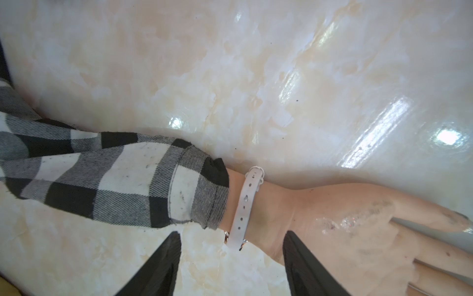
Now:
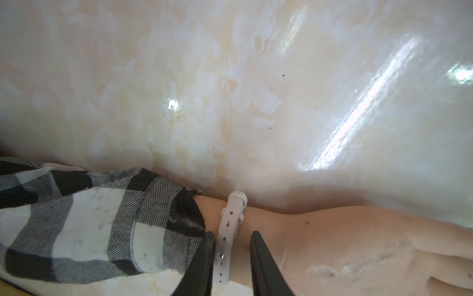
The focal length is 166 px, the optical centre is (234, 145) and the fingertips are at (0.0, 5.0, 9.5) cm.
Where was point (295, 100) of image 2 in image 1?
[304, 119]
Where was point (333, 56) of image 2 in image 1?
[333, 92]
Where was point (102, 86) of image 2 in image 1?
[156, 89]
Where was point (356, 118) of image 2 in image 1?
[348, 139]
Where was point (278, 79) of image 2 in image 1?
[293, 103]
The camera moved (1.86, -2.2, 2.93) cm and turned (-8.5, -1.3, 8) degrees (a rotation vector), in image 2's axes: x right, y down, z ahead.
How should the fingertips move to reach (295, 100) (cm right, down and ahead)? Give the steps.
Match in image 1: (304, 119)
Lens distortion: small
With the camera's turn undone = (304, 119) rotated by (8.5, 1.3, -8) degrees = (305, 82)
Shift in y = 82 - 100 = -18 px
Pixels from centre = 82 - 145 = -63 px
Depth = (focal length × move down - pixels from centre × move ahead) / shift = (166 × (-2.2) - (-63) × 2.93) / (-18) = (-365.2 - (-184.59)) / (-18) = -180.61 / (-18) = 10.0 cm
Right of the camera = (x - centre x) × depth / focal length = (295 - 234) × 10.0 / 166 = 3.7 cm
Down from the camera = (y - centre y) × depth / focal length = (100 - 145) × 10.0 / 166 = -2.7 cm
Offset = (right, down, depth) - fingertips = (3.7, -2.7, 10.0) - (0.0, 5.0, 9.5) = (3.7, -7.7, 0.5) cm
Between the fingers? no
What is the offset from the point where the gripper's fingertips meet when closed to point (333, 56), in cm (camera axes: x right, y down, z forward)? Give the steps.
Match in image 1: (333, 92)
Lens distortion: small
With the camera's turn undone = (333, 92) rotated by (8.5, 1.3, -8) degrees = (334, 47)
Shift in y = 47 - 56 = -9 px, too small to triangulate
Depth by eye ≈ 9.0 cm
Right of the camera ≈ 5.4 cm
Down from the camera ≈ -4.6 cm
Offset = (right, down, depth) - fingertips = (5.4, -4.6, 9.0) - (0.0, 5.0, 9.5) = (5.4, -9.6, -0.5) cm
Between the fingers? no
